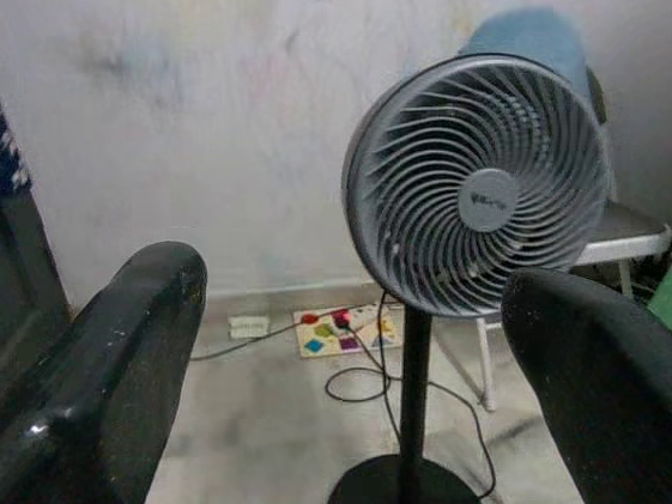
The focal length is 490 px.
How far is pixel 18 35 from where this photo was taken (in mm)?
993

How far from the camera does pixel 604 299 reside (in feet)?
0.255

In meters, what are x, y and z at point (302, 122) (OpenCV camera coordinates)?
(-0.083, -0.314, 1.170)

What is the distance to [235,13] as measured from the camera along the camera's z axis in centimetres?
104.1

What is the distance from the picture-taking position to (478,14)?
111.2 cm

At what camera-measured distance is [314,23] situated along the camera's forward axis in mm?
1075

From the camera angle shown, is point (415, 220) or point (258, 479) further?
point (258, 479)

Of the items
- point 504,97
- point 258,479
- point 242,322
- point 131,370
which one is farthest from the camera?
point 242,322

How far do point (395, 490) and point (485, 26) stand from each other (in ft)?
3.263

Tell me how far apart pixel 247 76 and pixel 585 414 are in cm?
114.3

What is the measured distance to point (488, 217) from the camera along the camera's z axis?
18.13 inches

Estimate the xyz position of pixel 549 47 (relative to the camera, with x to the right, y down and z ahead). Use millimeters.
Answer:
(469, -452, 1067)

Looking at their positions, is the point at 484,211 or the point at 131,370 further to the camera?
the point at 484,211

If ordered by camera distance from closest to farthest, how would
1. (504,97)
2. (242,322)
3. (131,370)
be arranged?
(131,370), (504,97), (242,322)

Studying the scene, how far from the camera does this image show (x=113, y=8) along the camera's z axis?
99.7 centimetres

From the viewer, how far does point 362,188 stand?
17.27 inches

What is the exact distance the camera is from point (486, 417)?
3.422 ft

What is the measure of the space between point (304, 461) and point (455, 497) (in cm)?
28.8

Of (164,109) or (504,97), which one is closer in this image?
(504,97)

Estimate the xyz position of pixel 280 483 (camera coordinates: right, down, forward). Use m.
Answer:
(-0.105, 0.434, 0.909)

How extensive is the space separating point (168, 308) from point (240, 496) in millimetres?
932

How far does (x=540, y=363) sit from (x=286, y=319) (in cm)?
128.0

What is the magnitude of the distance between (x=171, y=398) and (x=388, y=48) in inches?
45.74
